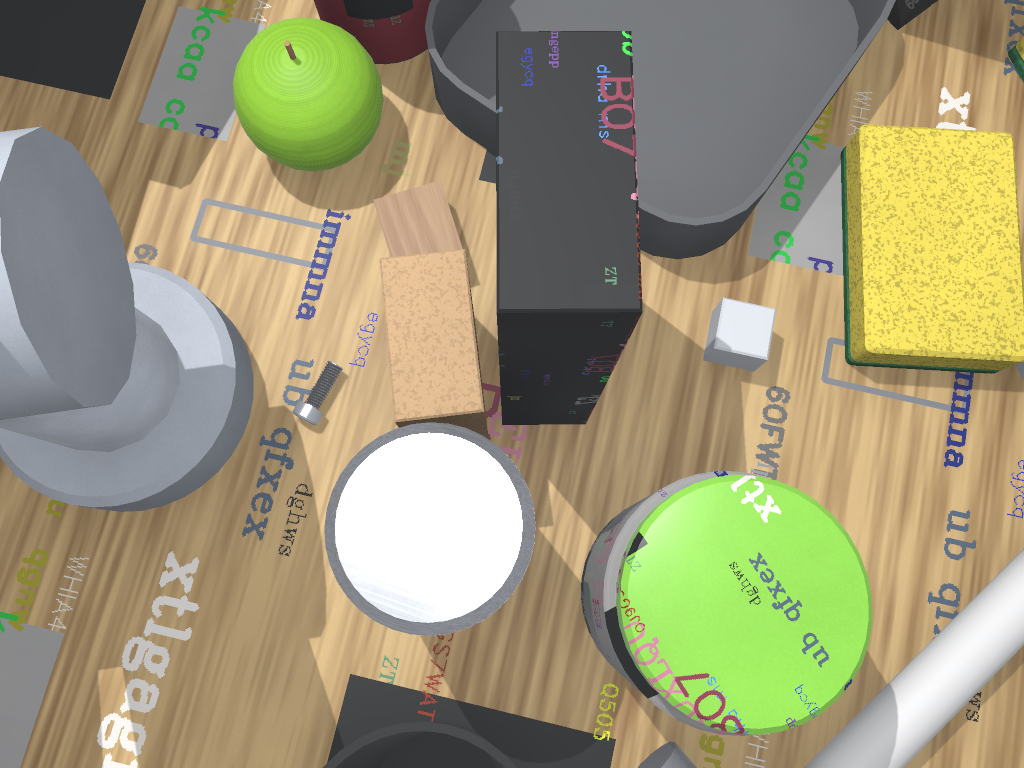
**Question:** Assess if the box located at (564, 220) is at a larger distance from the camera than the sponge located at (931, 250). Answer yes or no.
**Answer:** no

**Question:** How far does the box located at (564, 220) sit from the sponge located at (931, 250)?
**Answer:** Just about 9.2 inches.

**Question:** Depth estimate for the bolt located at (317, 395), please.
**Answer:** Roughly 15.5 inches from the viewpoint.

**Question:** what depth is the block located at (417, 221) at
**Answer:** The depth is 15.7 inches.

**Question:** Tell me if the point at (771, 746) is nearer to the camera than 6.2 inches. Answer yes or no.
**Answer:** no

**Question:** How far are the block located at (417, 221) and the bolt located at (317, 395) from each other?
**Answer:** Around 3.6 inches, point to point.

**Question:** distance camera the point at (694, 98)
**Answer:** Maybe 17.0 inches.

